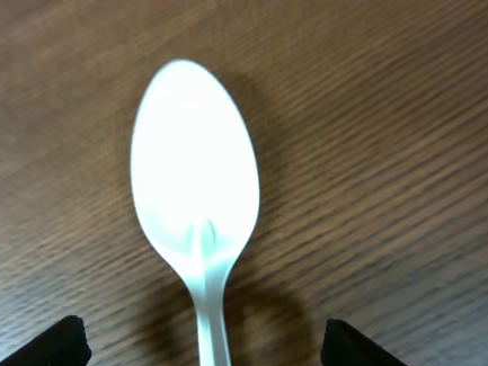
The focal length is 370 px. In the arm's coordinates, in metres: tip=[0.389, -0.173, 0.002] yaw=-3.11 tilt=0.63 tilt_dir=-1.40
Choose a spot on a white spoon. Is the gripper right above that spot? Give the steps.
White spoon: pixel (193, 168)
Going straight down, the gripper lands at: (207, 328)
Offset right in the picture ≈ -0.004 m
Offset up in the picture ≈ 0.048 m
Picture right, in the arm's axes = (cos(yaw), sin(yaw)) = (cos(-3.11), sin(-3.11)) = (-1.000, -0.032)
Picture up, in the arm's axes = (-sin(yaw), cos(yaw)) = (0.032, -1.000)
Move = offset right × picture right + offset up × picture up = -0.004 × (-1.000, -0.032) + 0.048 × (0.032, -1.000) = (0.006, -0.048) m
New position = tip + move = (0.389, -0.173) + (0.006, -0.048) = (0.395, -0.221) m
Length of the move = √(0.006² + (-0.048)²) = 0.048 m
Lined up (within 0.02 m)? 0.048 ≥ 0.02, so no
